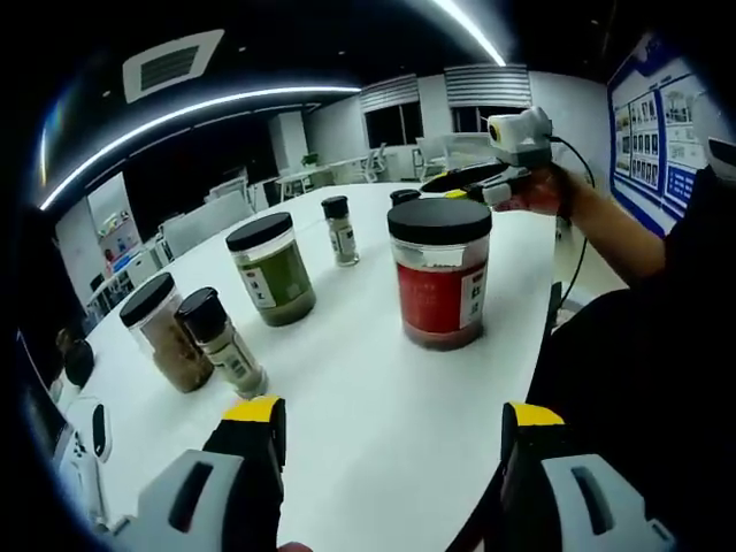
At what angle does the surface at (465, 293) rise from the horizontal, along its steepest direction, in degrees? About 90 degrees
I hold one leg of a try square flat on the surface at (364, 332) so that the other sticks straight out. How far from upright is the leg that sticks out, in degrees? About 0 degrees
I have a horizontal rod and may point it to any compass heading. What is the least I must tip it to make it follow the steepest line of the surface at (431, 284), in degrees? About 89 degrees
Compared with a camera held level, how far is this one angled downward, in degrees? About 30 degrees
